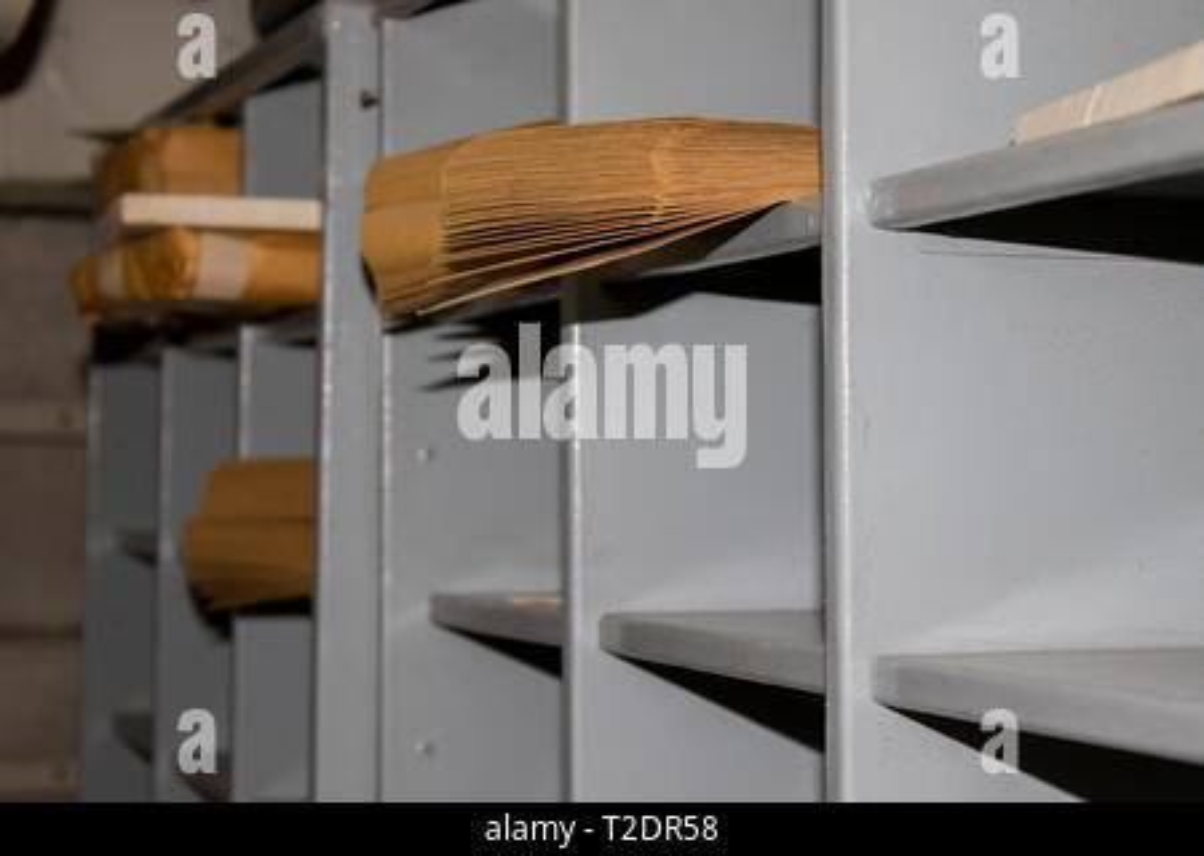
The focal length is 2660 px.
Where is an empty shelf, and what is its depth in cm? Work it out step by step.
Position in the image: (726, 643)
Edge pixels: (603, 632), (822, 654)
Span in pixels = sqrt((822 - 603)^2 + (654 - 632)^2) = 220 px
Physical span: about 15.0 cm
Depth = focal length * physical span / span in pixels = 2660 * 15.0 / 220 = 181.4 cm
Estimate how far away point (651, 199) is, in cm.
171.7
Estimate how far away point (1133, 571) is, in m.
1.663
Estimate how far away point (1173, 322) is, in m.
1.670
